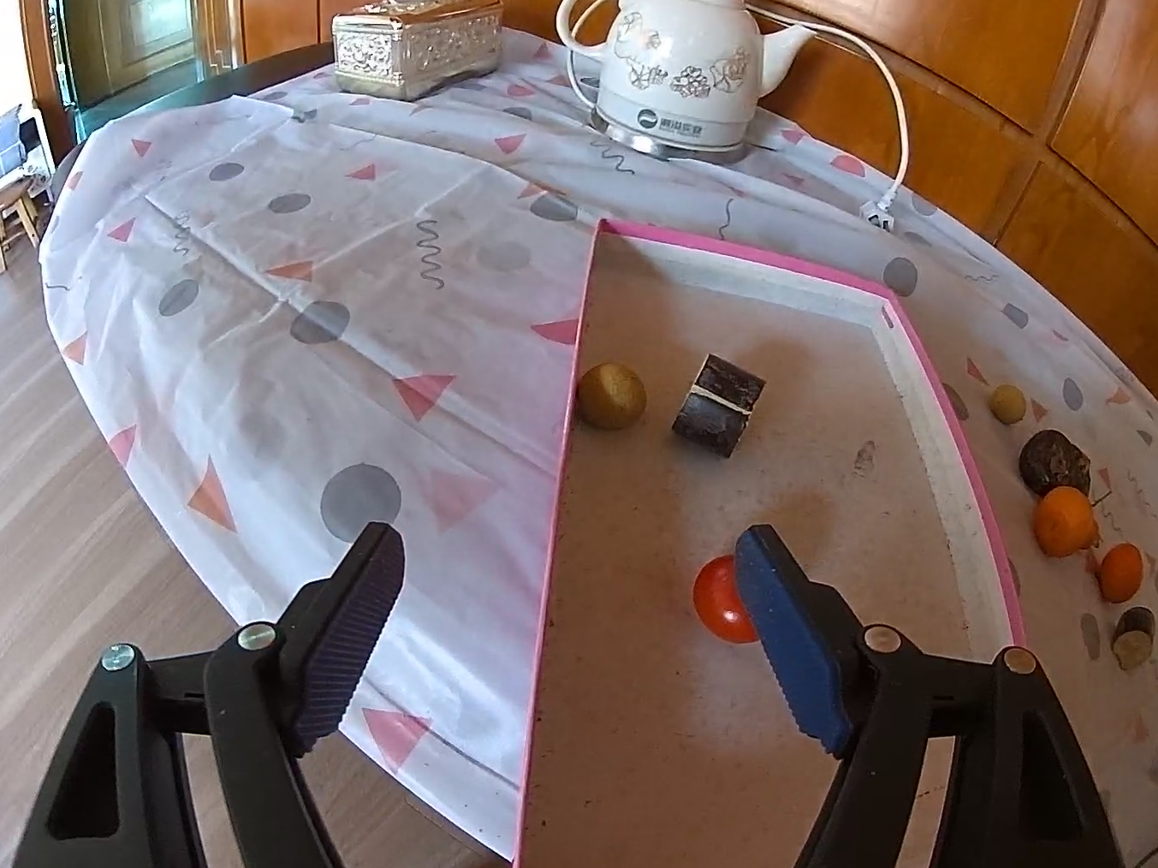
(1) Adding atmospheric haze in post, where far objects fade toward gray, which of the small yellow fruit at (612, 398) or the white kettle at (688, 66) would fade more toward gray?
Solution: the white kettle
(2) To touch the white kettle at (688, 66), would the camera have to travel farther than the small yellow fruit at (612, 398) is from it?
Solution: yes
